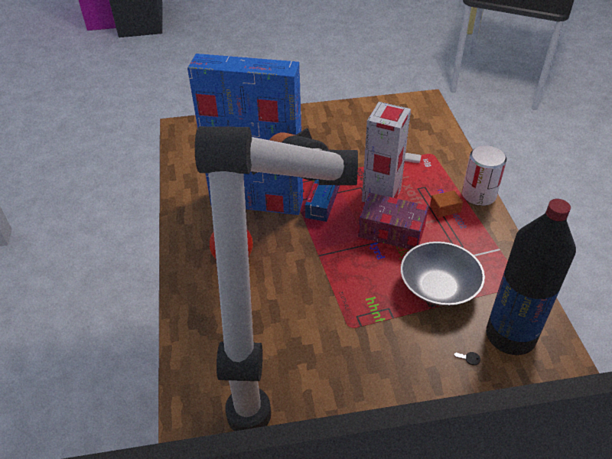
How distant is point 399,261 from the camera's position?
122.0 centimetres

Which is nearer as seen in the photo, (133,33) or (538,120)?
(538,120)

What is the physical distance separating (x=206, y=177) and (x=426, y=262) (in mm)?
477

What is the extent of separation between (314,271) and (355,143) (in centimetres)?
41.5

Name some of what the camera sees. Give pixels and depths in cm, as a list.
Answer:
- bottle [532, 281]: 93.3 cm
- box [392, 221]: 121.6 cm

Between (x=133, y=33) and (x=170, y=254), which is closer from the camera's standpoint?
(x=170, y=254)

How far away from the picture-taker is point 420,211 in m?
1.24

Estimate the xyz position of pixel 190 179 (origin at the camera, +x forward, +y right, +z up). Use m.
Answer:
(1.404, -0.262, 0.113)

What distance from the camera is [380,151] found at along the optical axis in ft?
4.02

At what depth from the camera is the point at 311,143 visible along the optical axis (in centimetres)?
99.6

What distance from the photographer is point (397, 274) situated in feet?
3.92

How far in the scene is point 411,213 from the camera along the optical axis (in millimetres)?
1230

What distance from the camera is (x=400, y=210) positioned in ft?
4.06

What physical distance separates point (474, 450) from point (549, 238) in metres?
0.39

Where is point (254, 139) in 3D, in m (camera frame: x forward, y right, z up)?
(0.748, -0.062, 0.108)

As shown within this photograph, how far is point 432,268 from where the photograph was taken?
119.8 cm

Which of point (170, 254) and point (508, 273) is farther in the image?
point (170, 254)

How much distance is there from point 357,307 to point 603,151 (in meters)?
1.95
